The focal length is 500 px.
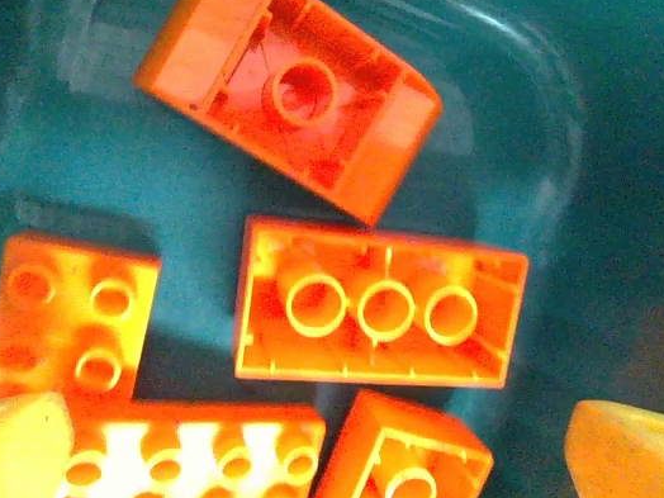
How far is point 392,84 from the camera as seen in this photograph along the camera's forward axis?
0.10m

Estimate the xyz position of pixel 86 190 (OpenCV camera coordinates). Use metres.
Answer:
(-0.056, -0.013, 0.111)

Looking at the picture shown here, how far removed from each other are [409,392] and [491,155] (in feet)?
0.22

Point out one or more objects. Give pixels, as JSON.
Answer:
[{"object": "teal tray floor", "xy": [627, 249]}]

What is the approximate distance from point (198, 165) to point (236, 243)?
2.1 cm

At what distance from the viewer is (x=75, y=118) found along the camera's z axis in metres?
0.11

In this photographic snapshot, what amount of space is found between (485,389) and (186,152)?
0.337ft

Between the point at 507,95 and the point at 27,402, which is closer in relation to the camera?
the point at 27,402

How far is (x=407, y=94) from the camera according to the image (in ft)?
0.34

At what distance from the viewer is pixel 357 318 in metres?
0.11

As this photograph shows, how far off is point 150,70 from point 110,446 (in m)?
0.08

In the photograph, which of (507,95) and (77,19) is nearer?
(77,19)

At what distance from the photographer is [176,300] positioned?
12.1 cm

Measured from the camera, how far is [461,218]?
5.23 inches

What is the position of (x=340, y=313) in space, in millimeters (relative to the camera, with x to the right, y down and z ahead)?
(2, 14, 110)

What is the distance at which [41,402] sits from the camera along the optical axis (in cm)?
8.4

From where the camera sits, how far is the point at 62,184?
0.11 meters
